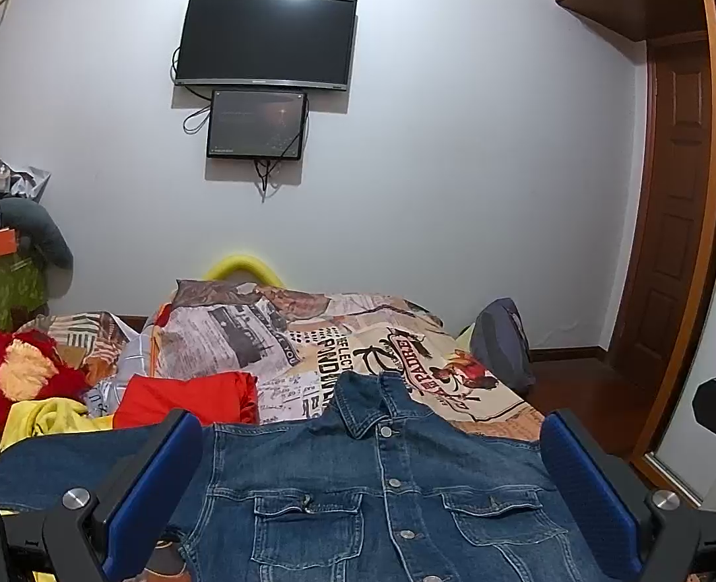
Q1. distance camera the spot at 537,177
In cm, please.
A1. 183.2 cm

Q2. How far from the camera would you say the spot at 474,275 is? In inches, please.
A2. 75.8 in

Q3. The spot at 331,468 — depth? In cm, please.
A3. 48.8 cm

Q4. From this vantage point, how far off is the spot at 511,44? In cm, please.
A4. 160.3 cm

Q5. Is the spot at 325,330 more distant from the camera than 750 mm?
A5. yes

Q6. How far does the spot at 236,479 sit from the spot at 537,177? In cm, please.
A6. 190.8 cm

